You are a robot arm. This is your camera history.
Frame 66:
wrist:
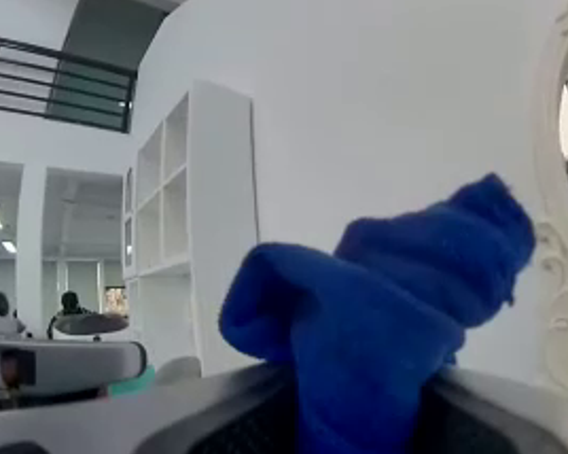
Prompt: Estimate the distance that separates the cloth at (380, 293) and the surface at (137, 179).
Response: ~1736mm

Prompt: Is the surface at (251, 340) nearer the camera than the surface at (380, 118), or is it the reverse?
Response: the surface at (251, 340)

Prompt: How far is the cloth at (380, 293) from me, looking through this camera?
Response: ~82mm

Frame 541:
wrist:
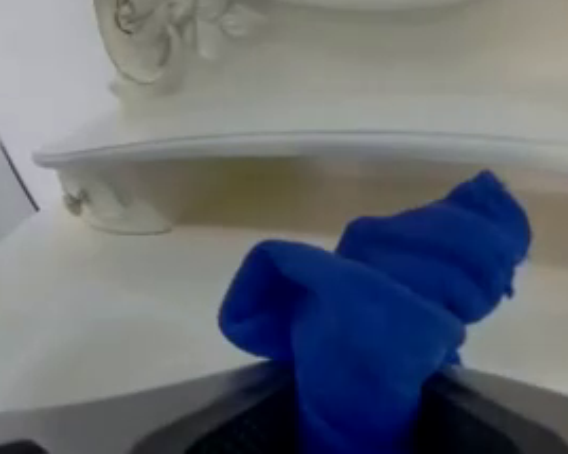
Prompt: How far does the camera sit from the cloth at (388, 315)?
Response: ~85mm

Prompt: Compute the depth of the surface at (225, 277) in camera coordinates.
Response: ~222mm

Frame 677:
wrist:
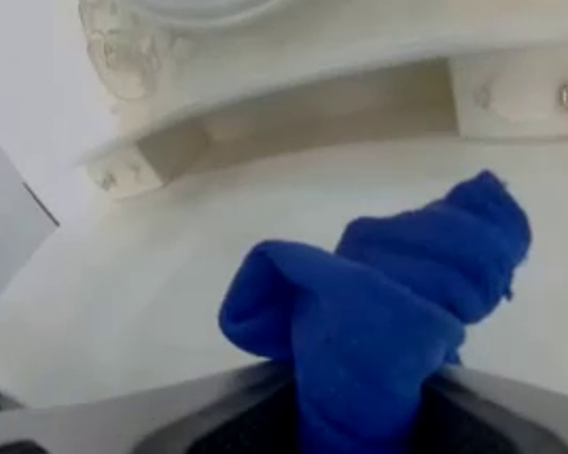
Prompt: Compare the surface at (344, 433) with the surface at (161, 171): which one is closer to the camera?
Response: the surface at (344, 433)

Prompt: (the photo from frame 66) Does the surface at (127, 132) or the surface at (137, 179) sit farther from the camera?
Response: the surface at (127, 132)

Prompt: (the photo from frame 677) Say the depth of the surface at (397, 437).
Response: ~78mm

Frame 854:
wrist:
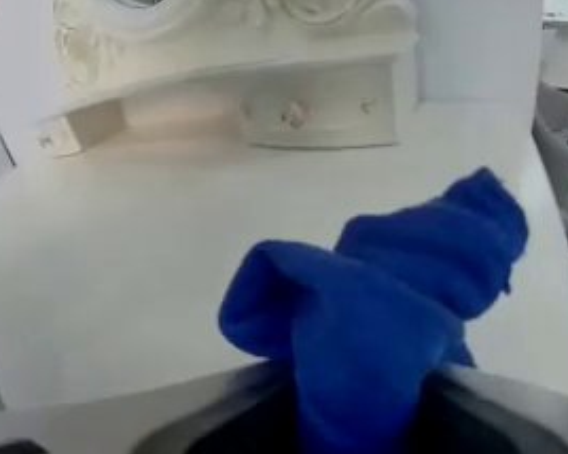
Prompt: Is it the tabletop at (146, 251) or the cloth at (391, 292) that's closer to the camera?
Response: the cloth

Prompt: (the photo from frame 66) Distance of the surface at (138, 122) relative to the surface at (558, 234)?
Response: ~3364mm

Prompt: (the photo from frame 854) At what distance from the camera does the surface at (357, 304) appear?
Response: ~88mm

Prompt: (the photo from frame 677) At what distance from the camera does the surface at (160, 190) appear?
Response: ~451mm

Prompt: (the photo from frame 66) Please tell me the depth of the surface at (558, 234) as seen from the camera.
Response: ~402mm

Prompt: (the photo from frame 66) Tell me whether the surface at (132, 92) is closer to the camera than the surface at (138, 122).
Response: no

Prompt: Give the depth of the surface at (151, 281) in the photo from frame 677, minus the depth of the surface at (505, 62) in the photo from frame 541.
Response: 136mm

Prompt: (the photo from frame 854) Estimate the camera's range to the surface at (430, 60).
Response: ~324mm

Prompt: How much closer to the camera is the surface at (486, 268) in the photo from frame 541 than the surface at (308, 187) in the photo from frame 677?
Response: 199mm

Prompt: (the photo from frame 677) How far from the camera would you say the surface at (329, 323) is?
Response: ~87mm

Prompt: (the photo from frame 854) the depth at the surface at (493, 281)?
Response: ~90mm

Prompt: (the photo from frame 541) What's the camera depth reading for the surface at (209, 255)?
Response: ~245mm

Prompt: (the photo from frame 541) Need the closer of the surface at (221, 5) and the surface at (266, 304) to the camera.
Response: the surface at (266, 304)

